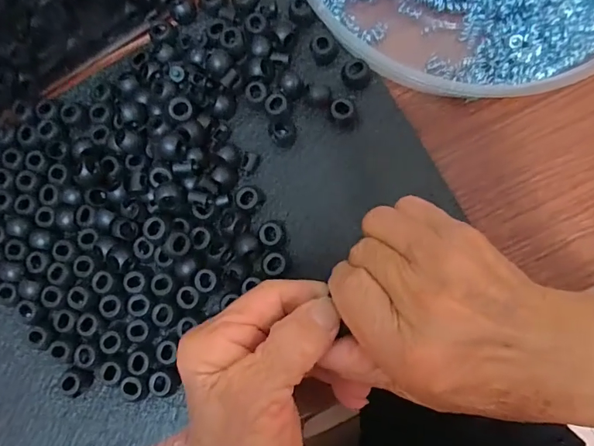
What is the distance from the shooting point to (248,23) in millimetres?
300

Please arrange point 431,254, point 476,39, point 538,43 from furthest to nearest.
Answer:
point 476,39, point 538,43, point 431,254

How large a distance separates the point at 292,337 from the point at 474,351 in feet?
0.23

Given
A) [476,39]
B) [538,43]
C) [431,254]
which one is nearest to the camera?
[431,254]

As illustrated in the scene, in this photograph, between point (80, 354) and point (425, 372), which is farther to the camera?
point (80, 354)

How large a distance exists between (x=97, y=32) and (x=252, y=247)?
187 millimetres

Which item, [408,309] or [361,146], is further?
[361,146]

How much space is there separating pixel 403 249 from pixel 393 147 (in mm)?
111

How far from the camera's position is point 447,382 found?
159 millimetres

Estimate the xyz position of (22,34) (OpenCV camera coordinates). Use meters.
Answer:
(-0.171, -0.116, 0.282)

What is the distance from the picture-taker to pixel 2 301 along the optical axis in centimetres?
28.5

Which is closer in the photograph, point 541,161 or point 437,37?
point 541,161

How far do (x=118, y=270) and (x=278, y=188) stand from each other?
0.11 m

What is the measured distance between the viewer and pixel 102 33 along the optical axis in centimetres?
31.5

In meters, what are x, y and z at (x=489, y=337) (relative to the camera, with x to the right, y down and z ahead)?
(0.072, 0.043, 0.164)

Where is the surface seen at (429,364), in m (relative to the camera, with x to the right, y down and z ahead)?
(0.048, 0.051, 0.156)

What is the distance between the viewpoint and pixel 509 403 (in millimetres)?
170

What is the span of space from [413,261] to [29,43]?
0.915 ft

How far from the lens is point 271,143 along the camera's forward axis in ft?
0.96

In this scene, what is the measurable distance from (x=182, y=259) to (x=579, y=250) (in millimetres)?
238

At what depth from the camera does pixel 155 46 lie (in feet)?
1.01

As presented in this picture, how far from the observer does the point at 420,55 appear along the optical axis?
30.9cm

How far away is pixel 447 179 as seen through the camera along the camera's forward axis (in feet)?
0.90
